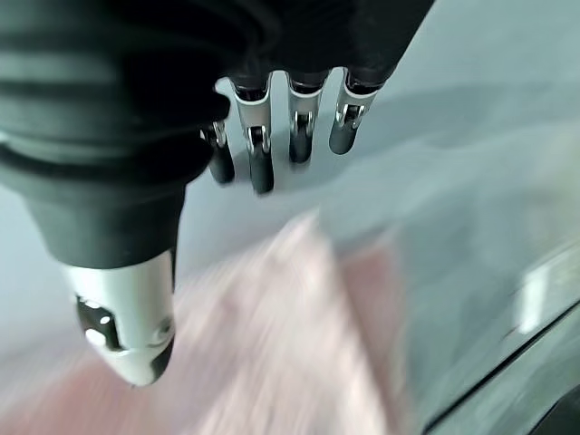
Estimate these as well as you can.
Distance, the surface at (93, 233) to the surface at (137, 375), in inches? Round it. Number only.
2
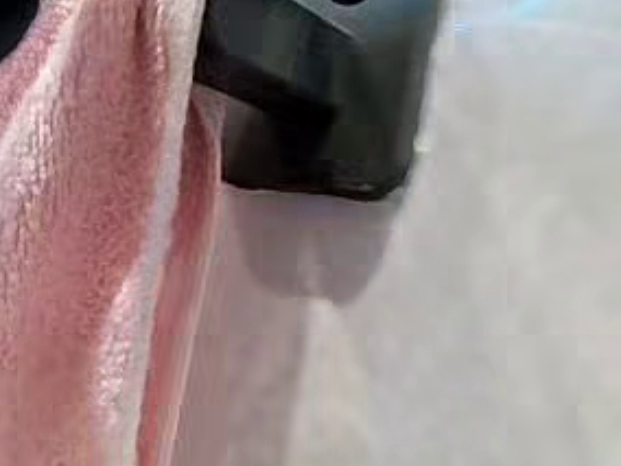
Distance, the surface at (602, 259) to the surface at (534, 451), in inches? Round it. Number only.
2
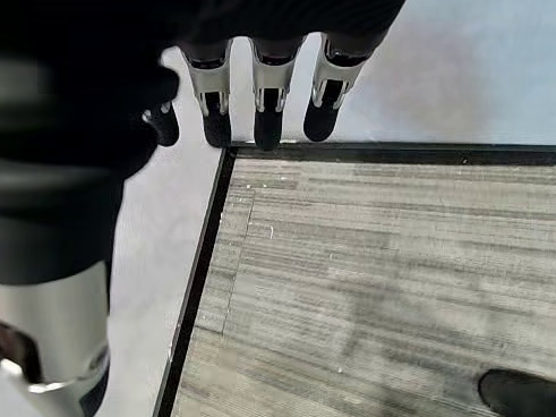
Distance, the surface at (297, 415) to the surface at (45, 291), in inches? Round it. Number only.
25
